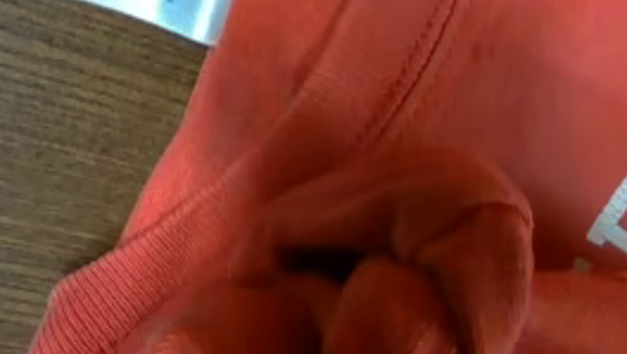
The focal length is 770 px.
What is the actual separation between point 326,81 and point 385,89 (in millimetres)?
12

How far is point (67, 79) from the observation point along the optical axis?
0.135m

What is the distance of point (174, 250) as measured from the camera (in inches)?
5.80

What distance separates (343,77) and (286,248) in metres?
0.034

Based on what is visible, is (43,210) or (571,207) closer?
(43,210)

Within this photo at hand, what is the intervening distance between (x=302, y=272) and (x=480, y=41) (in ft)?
0.190

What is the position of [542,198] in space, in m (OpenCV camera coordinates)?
(0.052, 0.005, 0.171)

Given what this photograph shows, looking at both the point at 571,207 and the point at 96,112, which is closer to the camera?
the point at 96,112

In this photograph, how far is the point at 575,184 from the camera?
0.566 ft

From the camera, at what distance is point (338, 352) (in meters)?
0.094

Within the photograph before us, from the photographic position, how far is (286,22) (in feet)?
0.461

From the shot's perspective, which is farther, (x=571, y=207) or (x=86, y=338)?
(x=571, y=207)

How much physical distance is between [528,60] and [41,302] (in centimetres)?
10.7

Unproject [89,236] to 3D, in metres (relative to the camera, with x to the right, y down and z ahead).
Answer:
(-0.041, 0.011, 0.146)

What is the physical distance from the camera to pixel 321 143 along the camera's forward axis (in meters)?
0.149

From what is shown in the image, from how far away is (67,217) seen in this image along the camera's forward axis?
14.4 centimetres

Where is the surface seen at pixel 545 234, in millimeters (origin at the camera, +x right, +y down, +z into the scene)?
(54, 13, 175)

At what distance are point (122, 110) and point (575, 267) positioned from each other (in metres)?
0.111

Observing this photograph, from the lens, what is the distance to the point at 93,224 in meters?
0.146

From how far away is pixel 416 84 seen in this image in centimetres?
15.1
